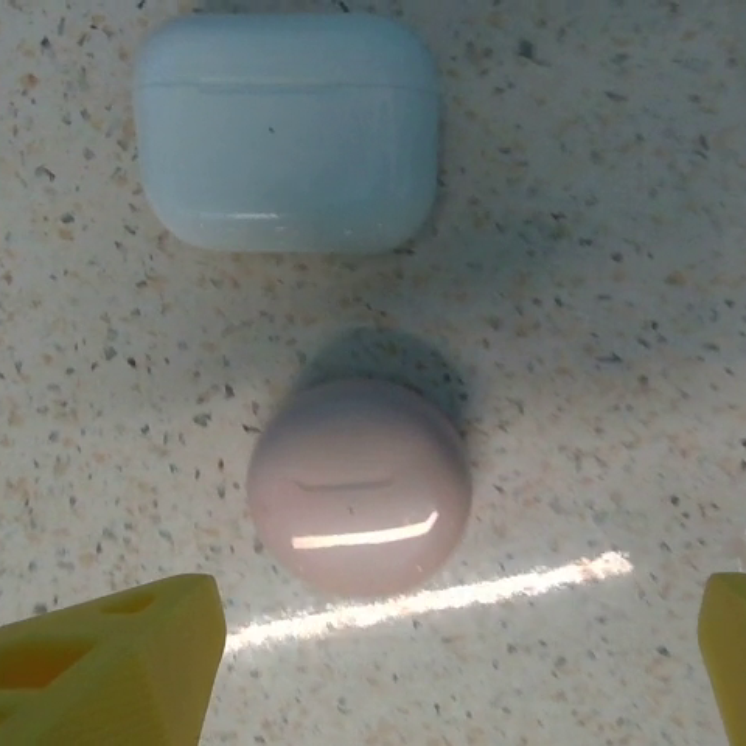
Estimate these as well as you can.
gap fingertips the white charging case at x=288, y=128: 4 inches
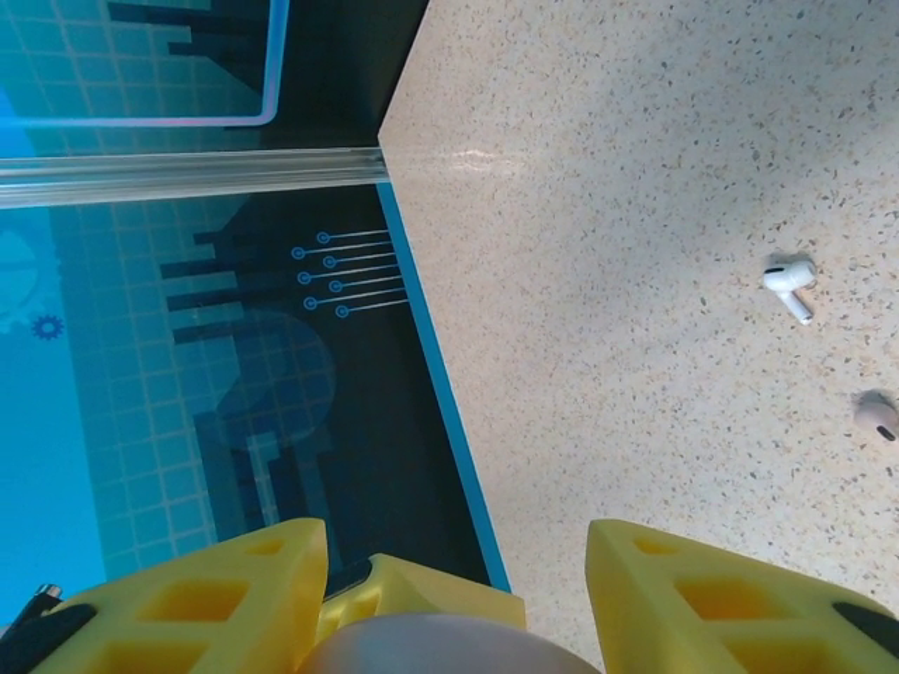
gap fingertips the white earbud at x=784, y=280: 10 inches
